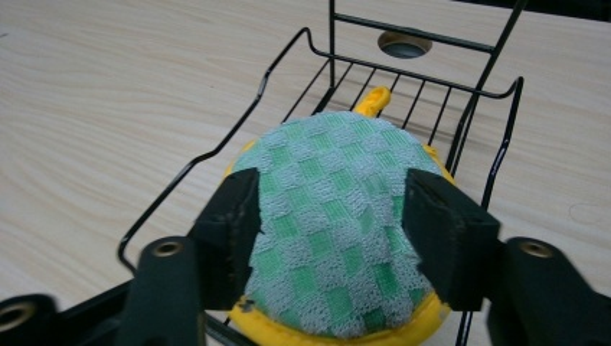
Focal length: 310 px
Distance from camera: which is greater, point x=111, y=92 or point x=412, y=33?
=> Point x=111, y=92 is further.
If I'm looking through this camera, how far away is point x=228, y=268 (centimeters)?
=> It's 7.1 centimeters away.
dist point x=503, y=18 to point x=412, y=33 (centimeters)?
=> Somewhere around 16.9 centimeters.
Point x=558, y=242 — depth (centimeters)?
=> I'd estimate 17.8 centimeters.
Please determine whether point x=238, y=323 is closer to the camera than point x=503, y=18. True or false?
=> True.
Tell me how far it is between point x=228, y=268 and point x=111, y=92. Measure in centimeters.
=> Somewhere around 29.1 centimeters.
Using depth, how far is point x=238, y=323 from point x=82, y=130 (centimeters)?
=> I'd say 23.8 centimeters.
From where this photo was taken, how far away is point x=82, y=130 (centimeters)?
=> Looks like 26.6 centimeters.
